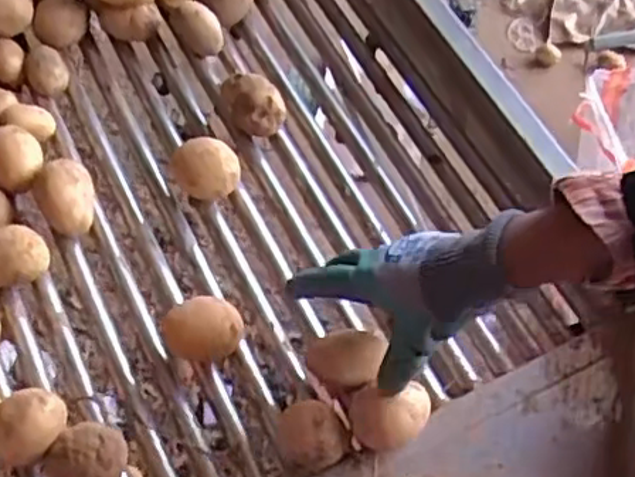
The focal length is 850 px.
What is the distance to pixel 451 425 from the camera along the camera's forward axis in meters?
0.663

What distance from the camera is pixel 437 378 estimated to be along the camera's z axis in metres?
0.674

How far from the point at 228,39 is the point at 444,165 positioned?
0.776 feet

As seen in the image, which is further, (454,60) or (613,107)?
(613,107)

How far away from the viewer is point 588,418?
2.161 feet

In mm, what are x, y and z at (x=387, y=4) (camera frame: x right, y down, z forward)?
(67, -222, 802)

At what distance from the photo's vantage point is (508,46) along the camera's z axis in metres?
1.533

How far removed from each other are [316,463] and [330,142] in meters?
0.299

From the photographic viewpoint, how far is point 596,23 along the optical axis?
5.015 feet

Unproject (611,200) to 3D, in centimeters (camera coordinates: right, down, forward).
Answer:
(17.9, -2.3, 50.3)

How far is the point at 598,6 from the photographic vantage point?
1526mm

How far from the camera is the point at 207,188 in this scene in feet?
2.434

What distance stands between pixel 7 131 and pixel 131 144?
10.7 centimetres

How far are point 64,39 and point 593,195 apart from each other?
53.6cm

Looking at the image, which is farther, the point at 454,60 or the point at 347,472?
the point at 454,60

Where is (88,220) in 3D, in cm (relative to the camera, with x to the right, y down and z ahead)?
(-19.2, -1.5, 72.9)

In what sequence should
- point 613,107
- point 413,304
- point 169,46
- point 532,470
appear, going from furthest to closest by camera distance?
point 613,107, point 169,46, point 532,470, point 413,304

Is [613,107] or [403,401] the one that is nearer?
[403,401]

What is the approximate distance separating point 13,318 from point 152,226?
135mm

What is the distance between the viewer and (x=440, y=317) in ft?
1.865

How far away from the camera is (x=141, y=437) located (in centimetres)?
67.0

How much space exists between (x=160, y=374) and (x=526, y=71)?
1059mm

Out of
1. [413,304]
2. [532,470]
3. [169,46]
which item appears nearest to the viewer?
[413,304]
